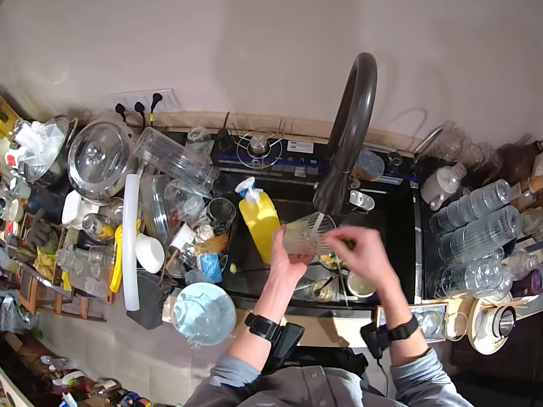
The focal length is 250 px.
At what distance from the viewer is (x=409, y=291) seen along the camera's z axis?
55.9 cm

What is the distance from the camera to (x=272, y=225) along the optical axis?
0.616 metres

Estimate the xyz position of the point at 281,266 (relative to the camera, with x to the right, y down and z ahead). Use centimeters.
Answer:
(1.7, 11.4, 44.3)

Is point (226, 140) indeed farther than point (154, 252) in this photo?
Yes

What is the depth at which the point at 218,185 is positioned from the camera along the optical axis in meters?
0.662

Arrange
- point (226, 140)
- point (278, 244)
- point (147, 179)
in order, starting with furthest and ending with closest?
point (226, 140)
point (147, 179)
point (278, 244)

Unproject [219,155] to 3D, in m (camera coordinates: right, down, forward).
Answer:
(-0.135, -0.124, 0.624)

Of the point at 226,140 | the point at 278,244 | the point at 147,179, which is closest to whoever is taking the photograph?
the point at 278,244

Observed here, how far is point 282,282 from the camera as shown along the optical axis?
1.405 ft

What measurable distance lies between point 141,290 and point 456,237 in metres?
0.752

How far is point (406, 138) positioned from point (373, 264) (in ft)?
1.450

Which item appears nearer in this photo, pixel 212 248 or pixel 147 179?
pixel 147 179

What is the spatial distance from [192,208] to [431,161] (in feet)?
2.206

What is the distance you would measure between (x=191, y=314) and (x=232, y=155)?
39.8cm

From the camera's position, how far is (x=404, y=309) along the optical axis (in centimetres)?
34.2

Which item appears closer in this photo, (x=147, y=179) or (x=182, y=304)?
(x=182, y=304)

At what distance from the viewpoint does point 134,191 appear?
52.4cm

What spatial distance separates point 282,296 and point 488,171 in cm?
69.9

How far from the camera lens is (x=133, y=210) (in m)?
0.521

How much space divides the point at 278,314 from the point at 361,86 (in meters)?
0.378

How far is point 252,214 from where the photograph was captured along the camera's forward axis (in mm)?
602

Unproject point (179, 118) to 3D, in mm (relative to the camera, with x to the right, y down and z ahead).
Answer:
(-272, -246, 660)

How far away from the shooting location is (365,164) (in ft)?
1.888
